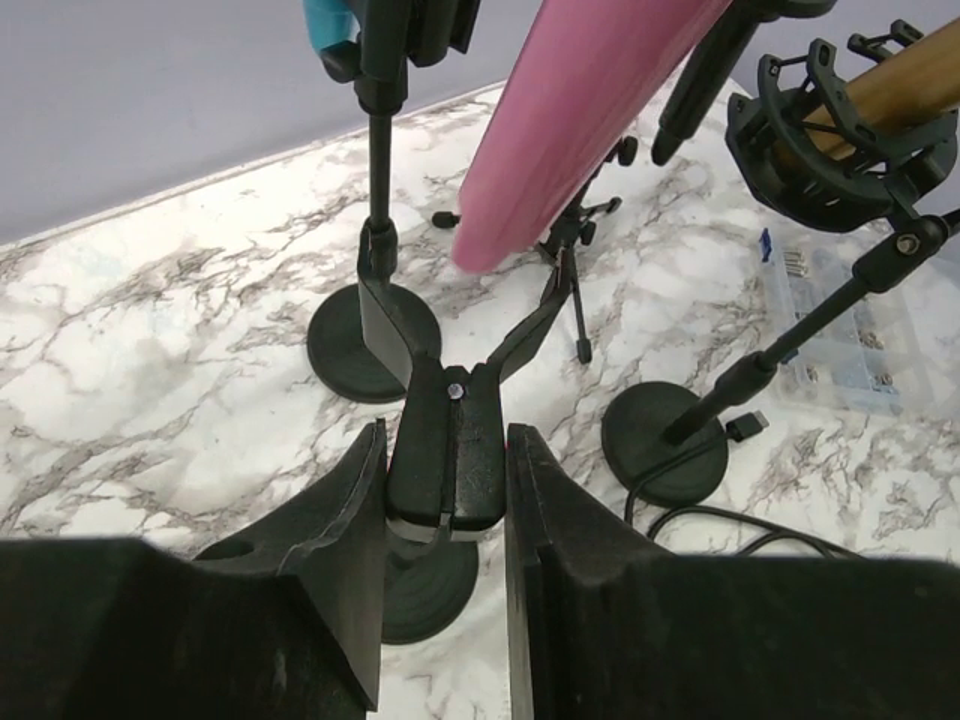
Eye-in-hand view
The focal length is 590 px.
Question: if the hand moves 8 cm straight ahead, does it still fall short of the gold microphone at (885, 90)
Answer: yes

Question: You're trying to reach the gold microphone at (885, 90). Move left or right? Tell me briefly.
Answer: Should be right.

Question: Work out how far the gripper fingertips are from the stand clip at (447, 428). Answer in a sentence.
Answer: Distance is 1.6 cm.

